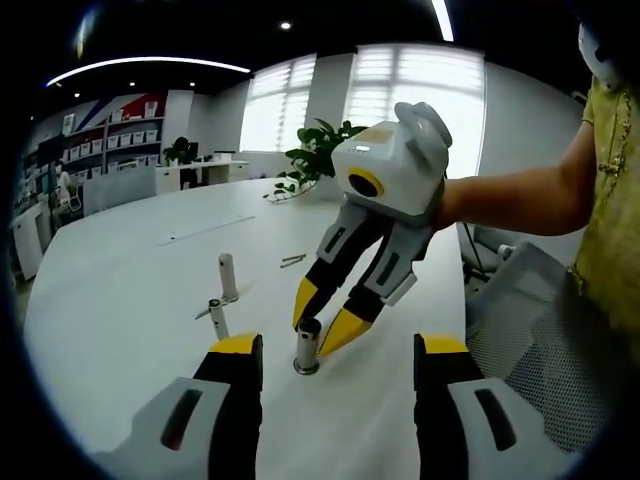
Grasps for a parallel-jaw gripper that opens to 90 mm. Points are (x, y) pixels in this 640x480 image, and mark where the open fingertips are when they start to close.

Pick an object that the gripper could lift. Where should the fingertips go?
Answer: [[213, 278], [242, 274]]

